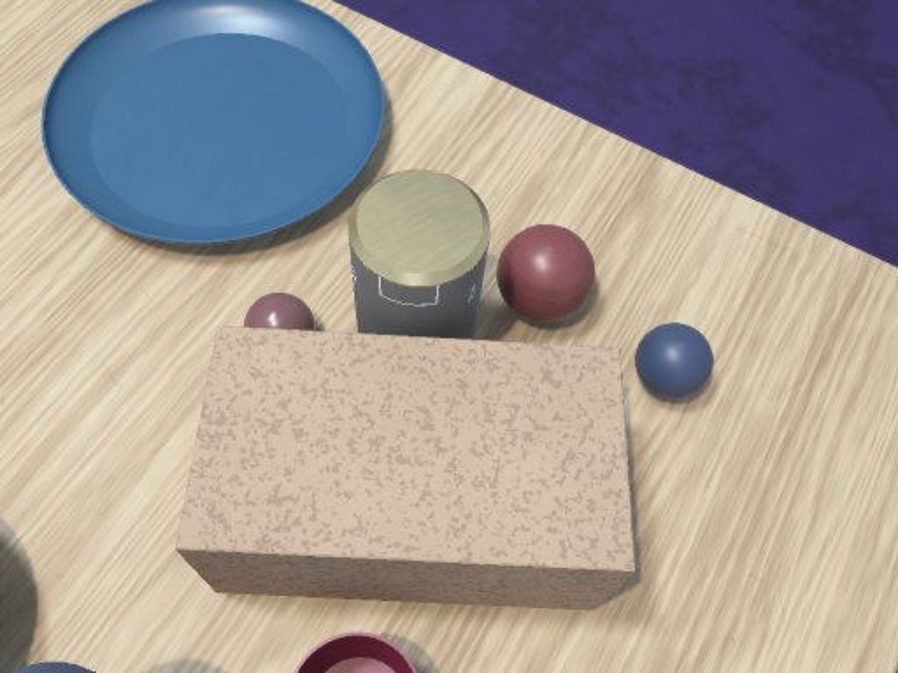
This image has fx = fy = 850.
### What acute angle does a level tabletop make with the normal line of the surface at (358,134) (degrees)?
63

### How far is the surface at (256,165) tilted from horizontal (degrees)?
0

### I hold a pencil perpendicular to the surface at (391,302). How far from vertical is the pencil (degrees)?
90

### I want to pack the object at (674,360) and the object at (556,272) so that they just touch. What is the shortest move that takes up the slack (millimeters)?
38

